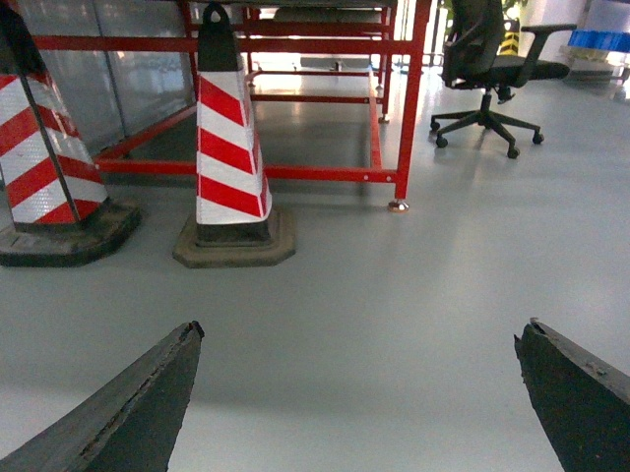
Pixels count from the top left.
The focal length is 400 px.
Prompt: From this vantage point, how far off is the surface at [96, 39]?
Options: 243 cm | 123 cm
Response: 123 cm

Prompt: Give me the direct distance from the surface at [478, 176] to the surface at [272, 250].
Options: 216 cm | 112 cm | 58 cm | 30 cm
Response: 112 cm

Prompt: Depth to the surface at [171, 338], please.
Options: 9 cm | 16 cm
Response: 9 cm

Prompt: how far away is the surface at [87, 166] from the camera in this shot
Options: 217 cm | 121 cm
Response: 121 cm

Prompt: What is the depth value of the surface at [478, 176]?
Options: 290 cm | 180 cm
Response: 180 cm

